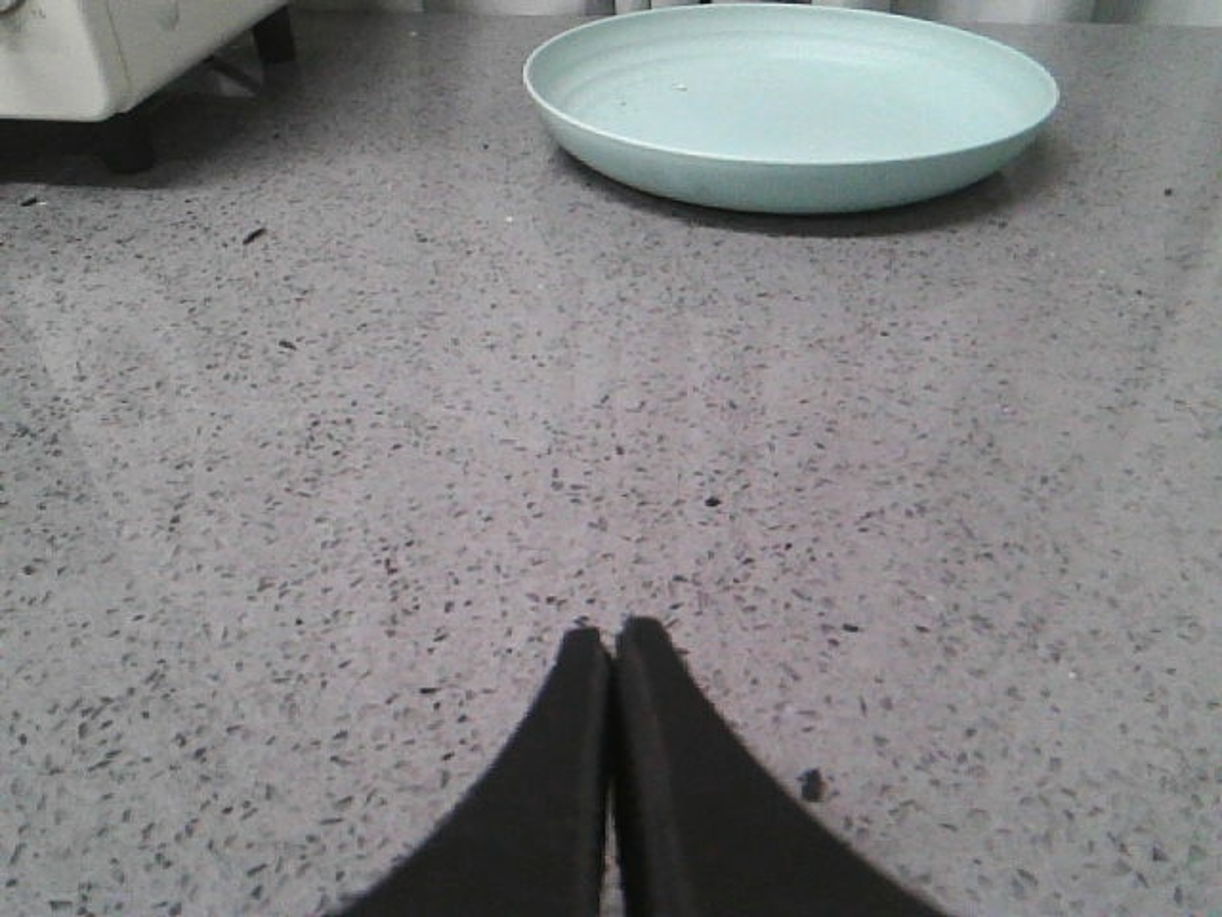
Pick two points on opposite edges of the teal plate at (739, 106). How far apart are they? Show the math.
Real span ~ 18.3 cm
Opposite edges: (539, 108), (1053, 108)
Span in pixels = 1053 - 539 = 514 px
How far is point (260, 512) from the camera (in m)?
0.203
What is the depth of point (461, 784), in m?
0.152
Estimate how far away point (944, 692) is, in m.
0.167
